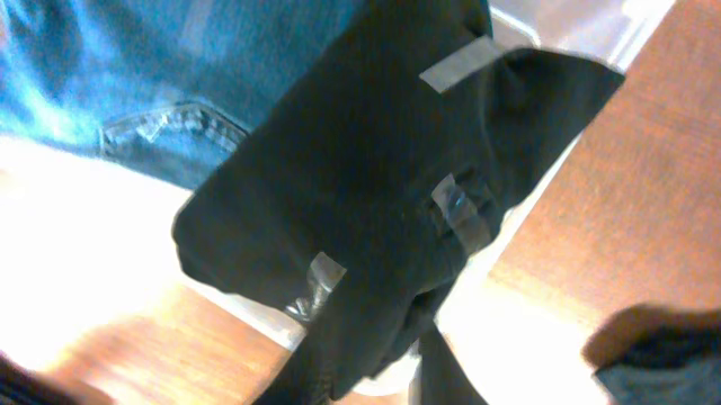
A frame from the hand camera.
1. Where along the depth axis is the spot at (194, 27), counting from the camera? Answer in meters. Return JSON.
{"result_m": 0.224}
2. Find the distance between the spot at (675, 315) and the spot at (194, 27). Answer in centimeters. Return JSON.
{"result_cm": 42.4}
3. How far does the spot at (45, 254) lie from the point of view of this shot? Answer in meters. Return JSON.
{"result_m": 0.381}
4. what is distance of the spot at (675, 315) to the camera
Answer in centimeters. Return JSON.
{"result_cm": 30.1}
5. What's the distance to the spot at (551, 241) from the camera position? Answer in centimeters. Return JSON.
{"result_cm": 30.8}
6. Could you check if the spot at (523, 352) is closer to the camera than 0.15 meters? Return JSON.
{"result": false}
